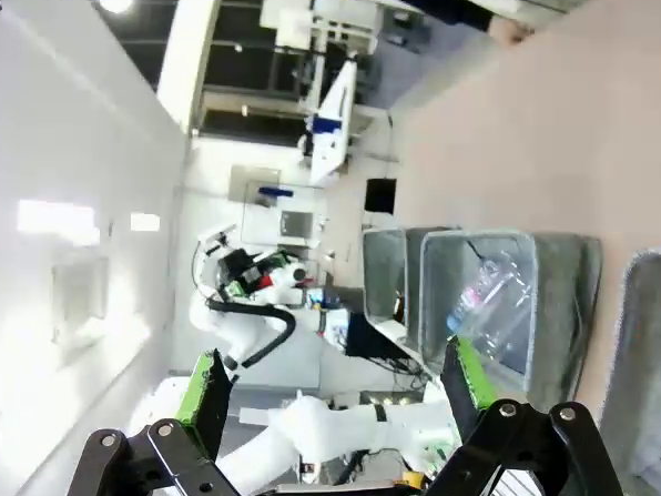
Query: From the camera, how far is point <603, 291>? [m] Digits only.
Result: 0.37
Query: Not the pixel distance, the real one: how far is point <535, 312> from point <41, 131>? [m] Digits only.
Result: 2.65
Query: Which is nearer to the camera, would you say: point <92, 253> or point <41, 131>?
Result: point <41, 131>
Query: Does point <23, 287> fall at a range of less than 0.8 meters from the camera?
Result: no
